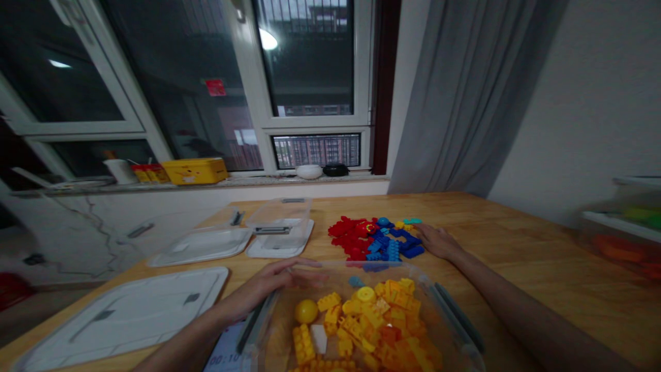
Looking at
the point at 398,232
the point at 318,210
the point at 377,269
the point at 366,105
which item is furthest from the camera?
the point at 366,105

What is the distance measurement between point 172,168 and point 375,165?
970mm

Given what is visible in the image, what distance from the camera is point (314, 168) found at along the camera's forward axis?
2.826 feet

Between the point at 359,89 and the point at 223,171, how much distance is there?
886 mm

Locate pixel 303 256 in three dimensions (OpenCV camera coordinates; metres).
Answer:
(-0.089, 0.256, 0.459)

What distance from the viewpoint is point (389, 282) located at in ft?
0.933

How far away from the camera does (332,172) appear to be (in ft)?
2.891

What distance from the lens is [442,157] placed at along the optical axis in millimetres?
817

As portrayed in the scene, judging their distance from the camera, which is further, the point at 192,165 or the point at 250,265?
the point at 192,165

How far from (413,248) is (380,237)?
0.300 ft

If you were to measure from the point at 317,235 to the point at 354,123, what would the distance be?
2.501 ft

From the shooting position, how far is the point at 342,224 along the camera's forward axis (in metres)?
0.595

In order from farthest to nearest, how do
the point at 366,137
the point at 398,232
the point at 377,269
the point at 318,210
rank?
1. the point at 366,137
2. the point at 318,210
3. the point at 398,232
4. the point at 377,269

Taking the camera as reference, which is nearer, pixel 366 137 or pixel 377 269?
pixel 377 269

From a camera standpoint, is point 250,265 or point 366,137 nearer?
point 250,265

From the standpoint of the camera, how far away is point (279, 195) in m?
0.849

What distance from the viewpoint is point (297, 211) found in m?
0.675

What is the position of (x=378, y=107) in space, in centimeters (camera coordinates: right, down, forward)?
(20.0, -48.5, 76.3)

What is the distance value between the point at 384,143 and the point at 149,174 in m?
1.193

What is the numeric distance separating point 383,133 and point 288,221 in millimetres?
690

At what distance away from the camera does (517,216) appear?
0.618 meters

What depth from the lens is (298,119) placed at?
0.845m

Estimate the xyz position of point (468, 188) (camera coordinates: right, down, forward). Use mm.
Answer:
(724, 12, 901)
